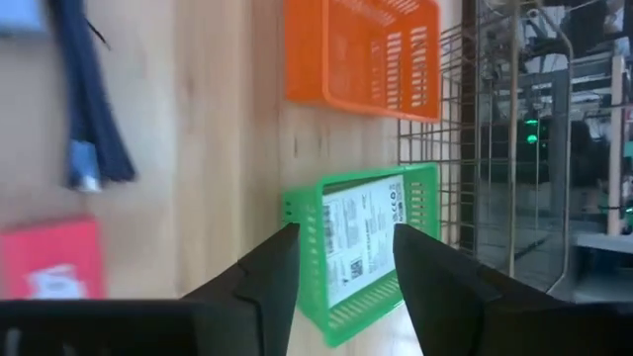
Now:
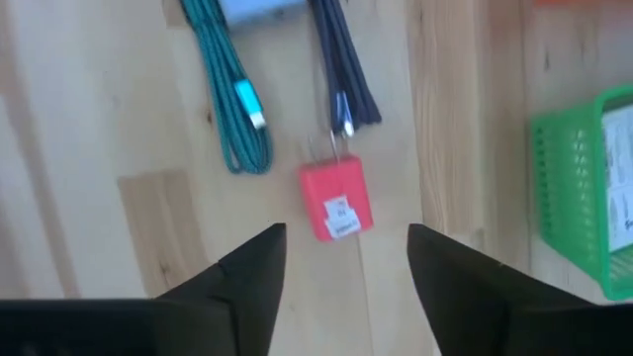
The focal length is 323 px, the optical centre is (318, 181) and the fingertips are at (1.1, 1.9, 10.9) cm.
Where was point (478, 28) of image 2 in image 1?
[242, 108]
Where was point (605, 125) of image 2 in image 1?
[327, 204]
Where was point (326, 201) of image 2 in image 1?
[37, 271]
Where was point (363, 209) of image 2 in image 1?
[93, 278]
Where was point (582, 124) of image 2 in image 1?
[311, 201]
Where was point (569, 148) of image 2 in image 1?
[305, 220]
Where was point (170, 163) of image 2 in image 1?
out of view
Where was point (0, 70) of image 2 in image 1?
out of view
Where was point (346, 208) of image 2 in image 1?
[67, 280]
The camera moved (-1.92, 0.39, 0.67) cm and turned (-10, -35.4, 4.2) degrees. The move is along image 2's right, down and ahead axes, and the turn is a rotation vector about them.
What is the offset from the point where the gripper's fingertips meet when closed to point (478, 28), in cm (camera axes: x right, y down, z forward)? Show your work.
Same point in image 1: (242, 108)
Lens distortion: small
Corrected for the turn = (242, 108) rotated by (10, 35.4, -4.2) degrees = (443, 37)
Disparity in x = 443 - 478 = -35 px
Pixels from centre = 443 - 318 = 125 px
Depth = (focal length * move right - pixels from centre * move ahead) / disparity = (323 * (-1.92) - 125 * 0.67) / (-35) = (-620.16 - 83.75) / (-35) = -703.91 / (-35) = 20.1 cm
Right of the camera: about 10.1 cm
Down from the camera: about -9.6 cm
From the fingertips = (right, down, depth) - fingertips = (10.1, -9.6, 20.1) - (1.1, 1.9, 10.9) = (9.0, -11.5, 9.2) cm
Between the fingers? no
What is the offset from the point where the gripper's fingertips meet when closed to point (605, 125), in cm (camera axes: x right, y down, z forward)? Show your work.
Same point in image 1: (327, 204)
Lens distortion: too large to triangulate
Estimated depth: about 17.8 cm
Right of the camera: about 16.1 cm
Down from the camera: about -3.1 cm
From the fingertips = (right, down, depth) - fingertips = (16.1, -3.1, 17.8) - (1.1, 1.9, 10.9) = (15.0, -5.0, 6.9) cm
Between the fingers? no
